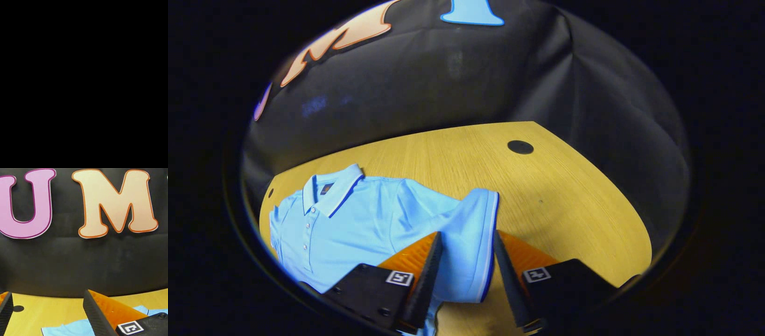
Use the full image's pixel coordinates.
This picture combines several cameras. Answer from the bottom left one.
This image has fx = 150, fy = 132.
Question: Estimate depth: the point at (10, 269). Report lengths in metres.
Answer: Roughly 0.554 metres.

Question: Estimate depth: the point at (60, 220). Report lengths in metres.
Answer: Roughly 0.506 metres.

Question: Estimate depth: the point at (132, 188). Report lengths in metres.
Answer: Roughly 0.497 metres.

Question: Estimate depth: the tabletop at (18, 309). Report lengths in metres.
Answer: Roughly 0.489 metres.

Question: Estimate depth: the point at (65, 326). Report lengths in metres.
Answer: Roughly 0.416 metres.

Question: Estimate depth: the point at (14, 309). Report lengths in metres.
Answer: Roughly 0.484 metres.

